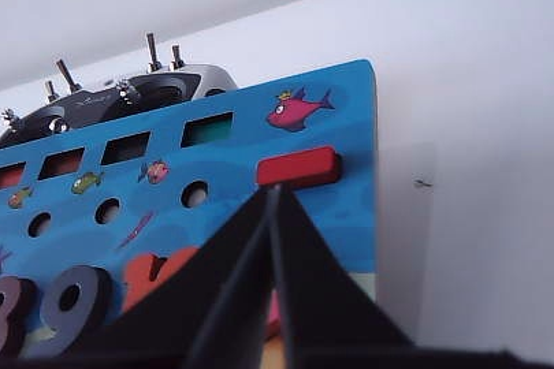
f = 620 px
Input: Confirm or deny: the small red bar is wider than 3 cm. Return a boolean.
Output: false
Input: depth from camera for the small red bar
Output: around 23.8 cm
Input: What does the small red bar measure lengthwise?
Output: around 3.4 cm
